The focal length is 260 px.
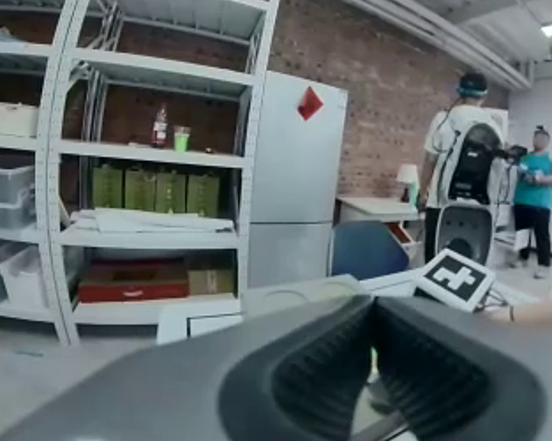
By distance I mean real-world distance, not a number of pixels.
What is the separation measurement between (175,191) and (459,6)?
10.288 ft

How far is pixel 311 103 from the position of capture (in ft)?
4.70

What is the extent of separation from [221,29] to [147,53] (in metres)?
0.54

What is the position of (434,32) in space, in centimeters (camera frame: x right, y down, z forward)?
(143.0, -181.8, 182.8)

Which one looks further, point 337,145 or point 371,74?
point 371,74

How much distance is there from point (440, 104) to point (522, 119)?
74.26 inches

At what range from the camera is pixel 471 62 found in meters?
2.24

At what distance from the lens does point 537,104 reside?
2385 millimetres

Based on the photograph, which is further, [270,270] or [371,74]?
[371,74]

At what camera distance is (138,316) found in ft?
4.91

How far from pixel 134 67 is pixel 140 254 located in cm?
118.0

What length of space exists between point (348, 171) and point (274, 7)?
150.9 cm

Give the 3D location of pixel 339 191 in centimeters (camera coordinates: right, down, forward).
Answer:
(55.8, -25.4, 234.0)

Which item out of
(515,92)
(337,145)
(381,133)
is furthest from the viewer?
(515,92)

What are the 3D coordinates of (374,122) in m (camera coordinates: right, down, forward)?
(0.890, -0.912, 2.241)

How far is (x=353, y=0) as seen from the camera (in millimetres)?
1694

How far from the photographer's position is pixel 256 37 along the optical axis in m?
1.53

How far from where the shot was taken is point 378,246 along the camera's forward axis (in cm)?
116.2

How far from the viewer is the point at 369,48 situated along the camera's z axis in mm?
2018

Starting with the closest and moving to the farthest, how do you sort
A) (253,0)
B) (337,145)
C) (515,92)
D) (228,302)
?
(228,302) < (253,0) < (337,145) < (515,92)

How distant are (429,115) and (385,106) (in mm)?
640

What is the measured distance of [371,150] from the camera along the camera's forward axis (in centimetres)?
231.5

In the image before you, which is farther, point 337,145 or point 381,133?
point 381,133
